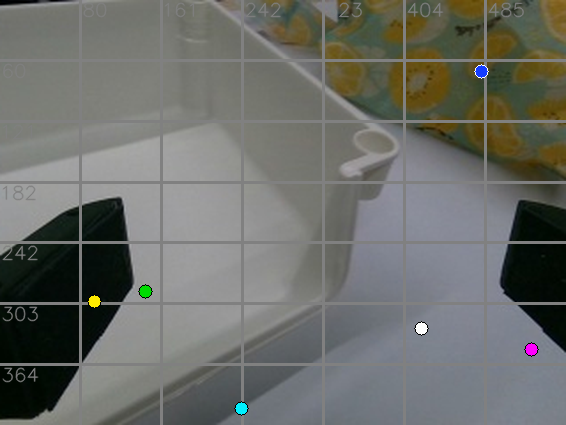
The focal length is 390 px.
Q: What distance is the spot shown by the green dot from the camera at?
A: 19.0 cm
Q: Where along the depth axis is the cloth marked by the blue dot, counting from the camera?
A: 26.2 cm
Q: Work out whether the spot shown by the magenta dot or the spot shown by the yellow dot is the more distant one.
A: the spot shown by the magenta dot
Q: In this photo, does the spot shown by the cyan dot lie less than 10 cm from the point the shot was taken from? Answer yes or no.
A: no
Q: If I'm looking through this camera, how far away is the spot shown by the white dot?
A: 19.2 cm
